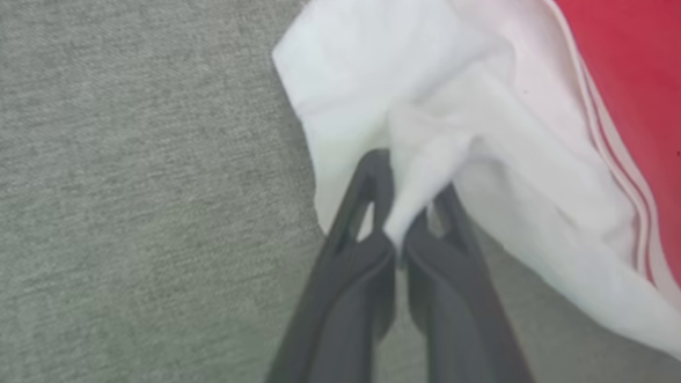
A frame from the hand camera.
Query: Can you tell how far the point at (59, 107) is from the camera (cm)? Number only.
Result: 14.7
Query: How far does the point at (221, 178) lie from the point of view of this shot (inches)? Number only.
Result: 5.8
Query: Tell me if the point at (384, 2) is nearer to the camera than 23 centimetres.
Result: Yep.
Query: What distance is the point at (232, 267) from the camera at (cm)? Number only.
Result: 14.6
